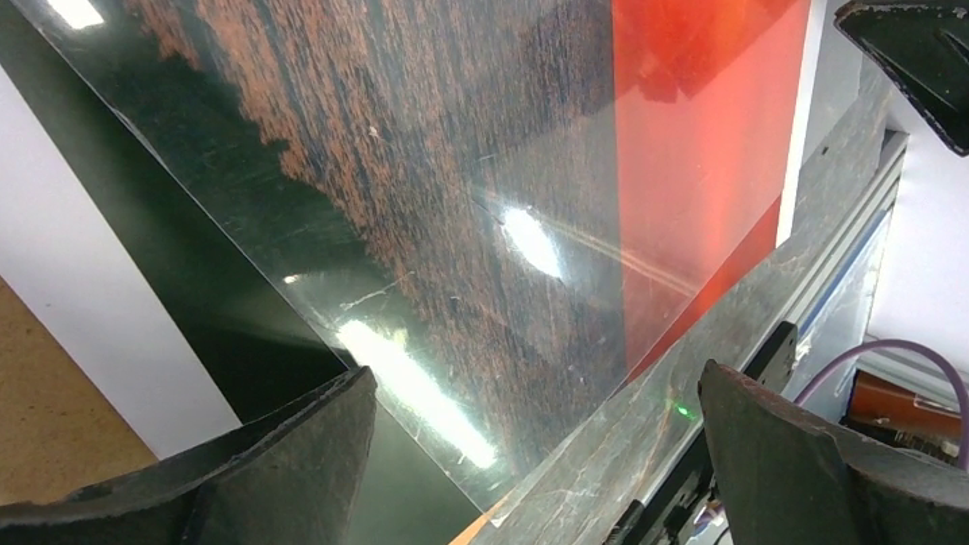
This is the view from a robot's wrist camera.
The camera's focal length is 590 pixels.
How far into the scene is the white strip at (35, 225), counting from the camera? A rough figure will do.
9 cm
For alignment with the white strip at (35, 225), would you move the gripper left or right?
Left
